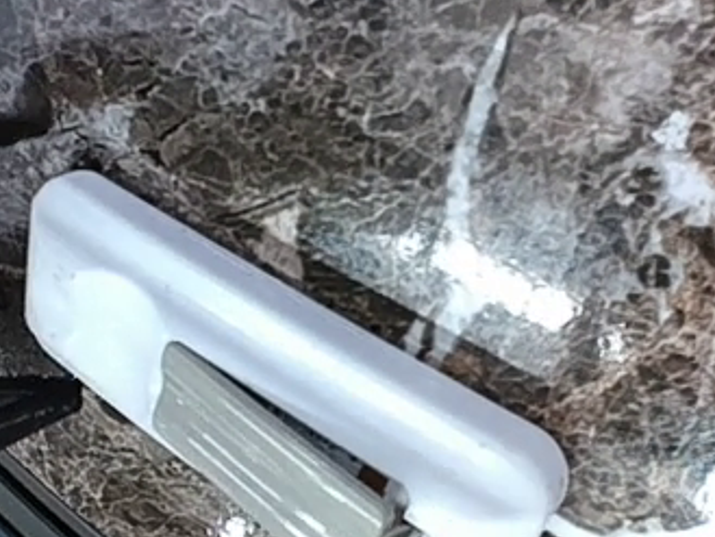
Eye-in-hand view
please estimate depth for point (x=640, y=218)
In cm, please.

The depth is 11.1 centimeters.

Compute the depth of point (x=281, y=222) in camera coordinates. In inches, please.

Approximately 5.8 inches.

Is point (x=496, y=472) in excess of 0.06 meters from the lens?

Yes.

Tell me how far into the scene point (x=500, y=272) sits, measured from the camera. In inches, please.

Approximately 5.0 inches.

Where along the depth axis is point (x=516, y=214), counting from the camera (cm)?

12.2 centimeters from the camera.

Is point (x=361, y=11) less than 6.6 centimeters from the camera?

No.

